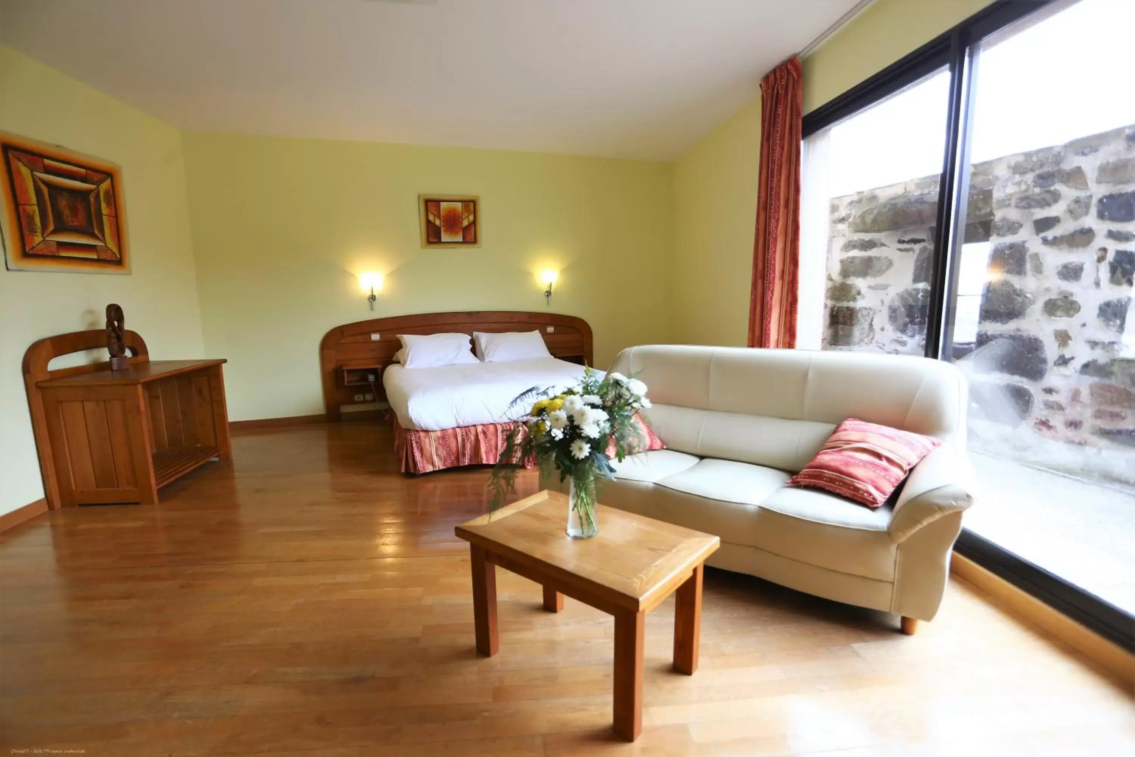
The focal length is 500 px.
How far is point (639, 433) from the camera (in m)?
2.35
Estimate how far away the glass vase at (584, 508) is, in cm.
159.1
